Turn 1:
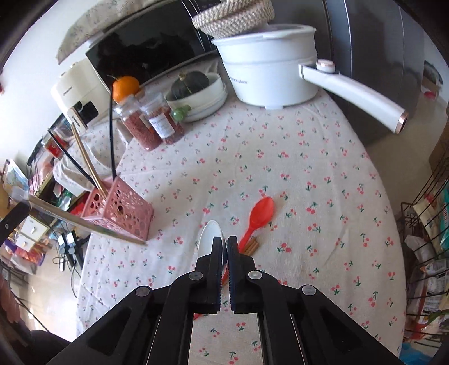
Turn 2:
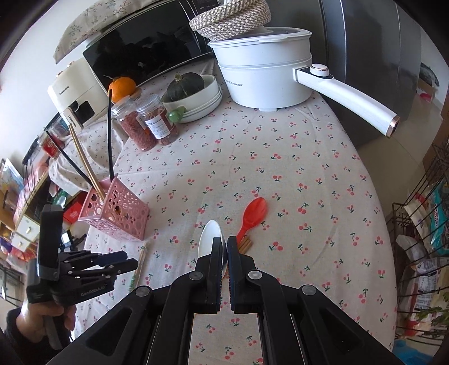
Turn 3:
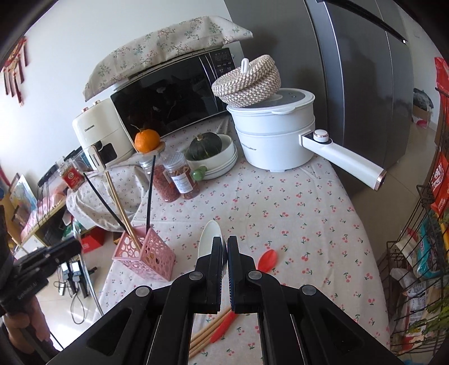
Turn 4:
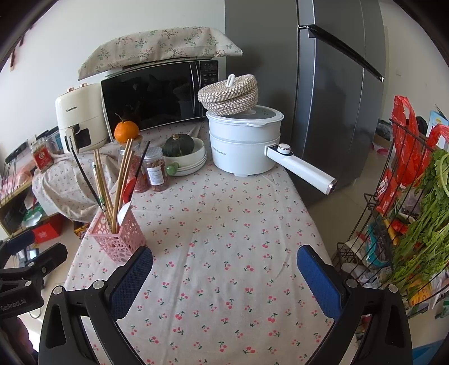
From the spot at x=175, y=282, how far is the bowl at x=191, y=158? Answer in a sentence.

The distance from the spot at x=175, y=282 to the bowl at x=191, y=158 is 34.1 cm.

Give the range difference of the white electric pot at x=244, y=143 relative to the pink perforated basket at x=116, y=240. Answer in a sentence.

Seen from the camera, the white electric pot at x=244, y=143 lies further off than the pink perforated basket at x=116, y=240 by about 19.1 cm.

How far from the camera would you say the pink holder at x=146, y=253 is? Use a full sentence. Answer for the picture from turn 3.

The camera's distance to the pink holder at x=146, y=253 comes out to 26.0 cm.

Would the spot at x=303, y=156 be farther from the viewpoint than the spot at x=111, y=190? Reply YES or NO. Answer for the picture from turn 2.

YES

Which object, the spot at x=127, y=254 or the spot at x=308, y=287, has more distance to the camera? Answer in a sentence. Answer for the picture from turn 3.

Between the spot at x=127, y=254 and the spot at x=308, y=287, the more distant from the lens is the spot at x=127, y=254.

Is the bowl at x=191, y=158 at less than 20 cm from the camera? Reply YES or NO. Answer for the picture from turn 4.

NO

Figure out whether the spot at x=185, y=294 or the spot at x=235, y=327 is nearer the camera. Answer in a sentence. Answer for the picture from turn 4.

Looking at the spot at x=235, y=327 and the spot at x=185, y=294, the camera sits closer to the spot at x=235, y=327.

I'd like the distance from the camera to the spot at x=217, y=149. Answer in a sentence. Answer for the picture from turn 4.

In camera coordinates, the spot at x=217, y=149 has a depth of 49.1 cm.

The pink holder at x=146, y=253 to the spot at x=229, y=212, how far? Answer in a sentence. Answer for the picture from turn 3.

The distance from the pink holder at x=146, y=253 to the spot at x=229, y=212 is 20.3 cm.

